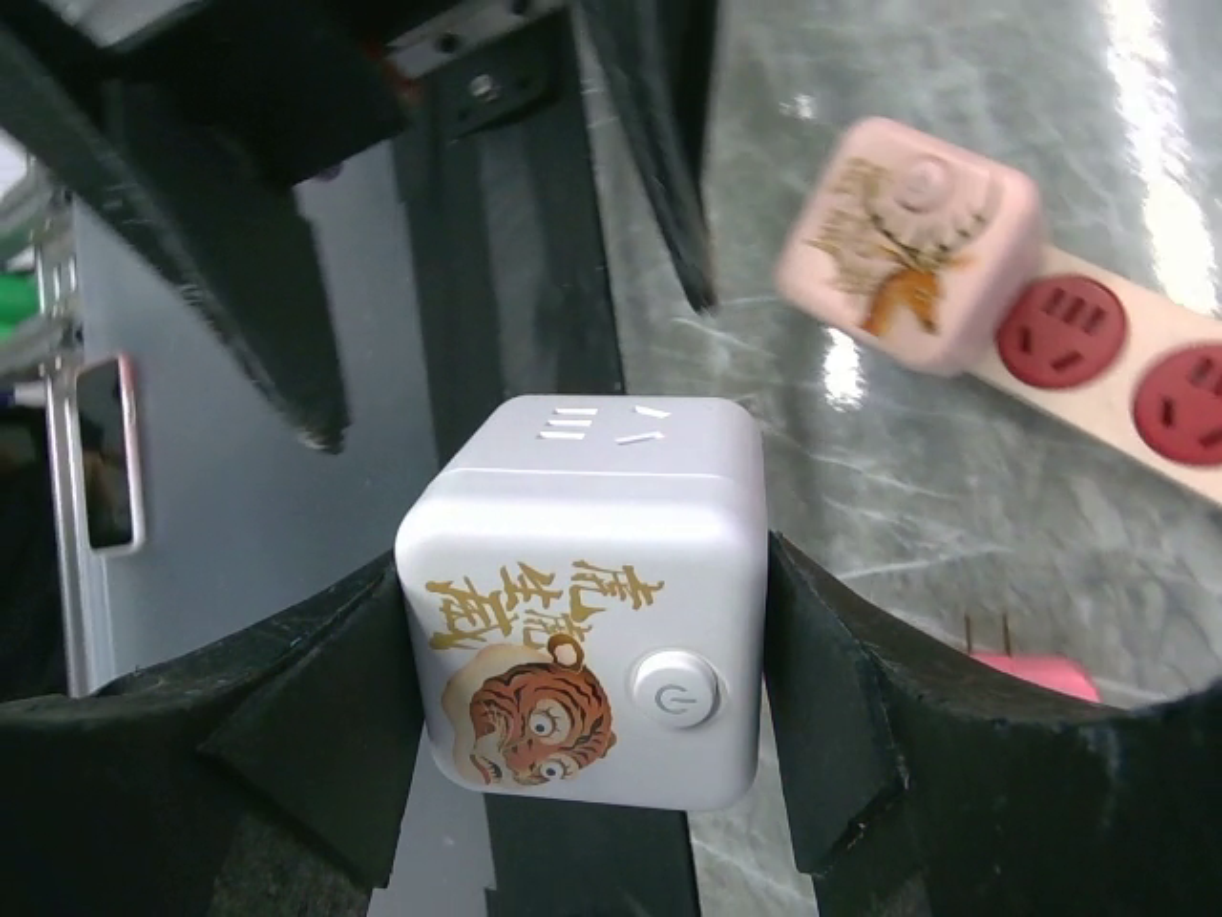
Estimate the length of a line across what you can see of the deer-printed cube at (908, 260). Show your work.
Physical size ≈ 5.5 cm
Edge pixels: (864, 341), (968, 151)
Size in the image = sqrt((968 - 864)^2 + (341 - 151)^2) = 217 px
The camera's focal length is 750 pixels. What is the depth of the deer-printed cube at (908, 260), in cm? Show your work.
Distance = focal length * physical size / size in the image = 750 * 5.5 / 217 = 19.0 cm
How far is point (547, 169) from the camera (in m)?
0.375
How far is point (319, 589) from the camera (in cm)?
46.3
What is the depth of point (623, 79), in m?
0.127
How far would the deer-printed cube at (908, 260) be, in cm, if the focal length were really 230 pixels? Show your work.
Distance = focal length * physical size / size in the image = 230 * 5.5 / 217 = 5.8 cm
